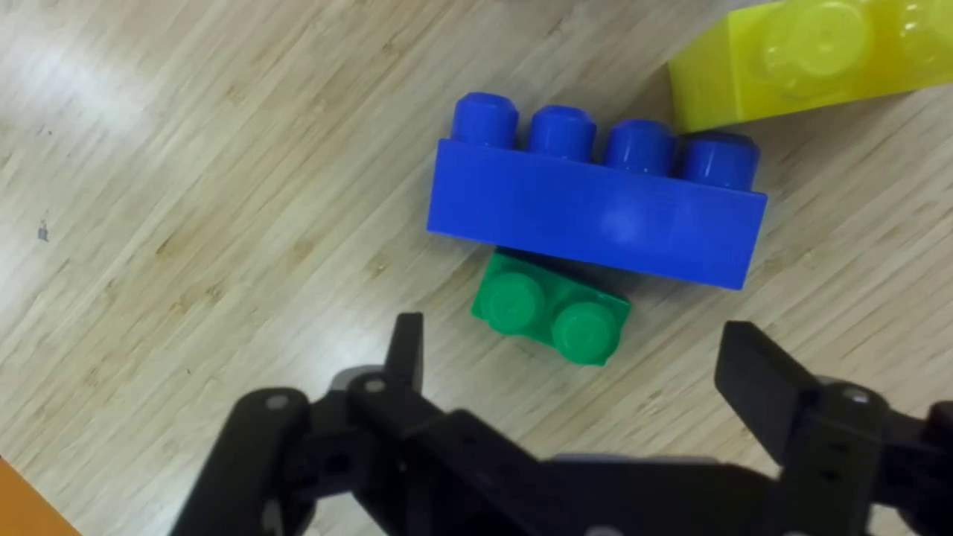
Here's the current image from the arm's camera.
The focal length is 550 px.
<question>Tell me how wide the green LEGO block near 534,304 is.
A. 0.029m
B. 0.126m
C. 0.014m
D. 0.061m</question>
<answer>A.</answer>
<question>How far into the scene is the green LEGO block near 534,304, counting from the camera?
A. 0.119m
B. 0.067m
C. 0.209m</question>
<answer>C.</answer>
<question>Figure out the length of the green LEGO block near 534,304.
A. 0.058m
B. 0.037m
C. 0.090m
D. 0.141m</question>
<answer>A.</answer>
